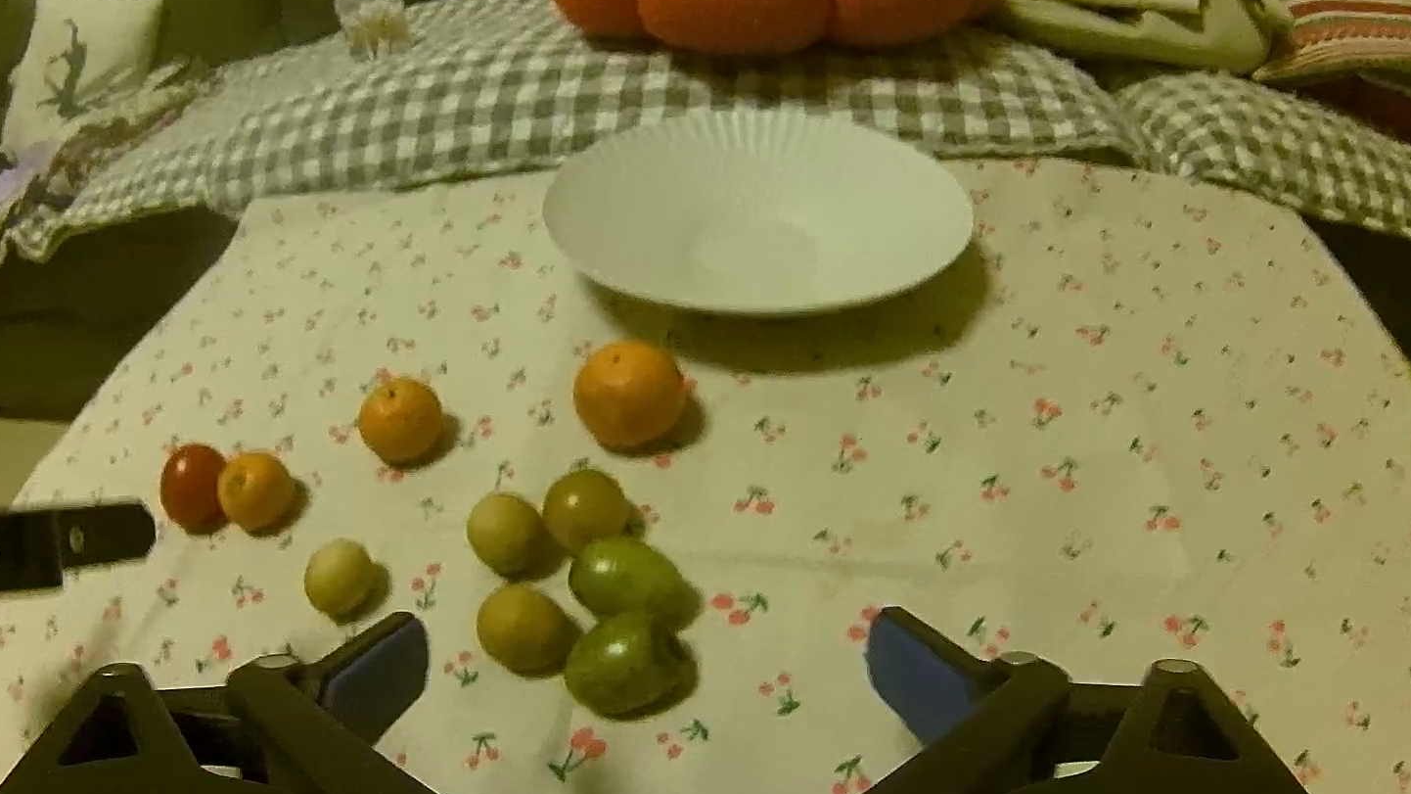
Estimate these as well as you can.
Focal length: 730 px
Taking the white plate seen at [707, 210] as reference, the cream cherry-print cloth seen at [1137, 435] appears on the right side in the photo.
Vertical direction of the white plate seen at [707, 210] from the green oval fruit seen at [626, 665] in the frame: up
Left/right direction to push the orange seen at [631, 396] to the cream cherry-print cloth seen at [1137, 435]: right.
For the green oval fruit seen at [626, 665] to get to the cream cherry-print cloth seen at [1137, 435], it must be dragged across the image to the right.
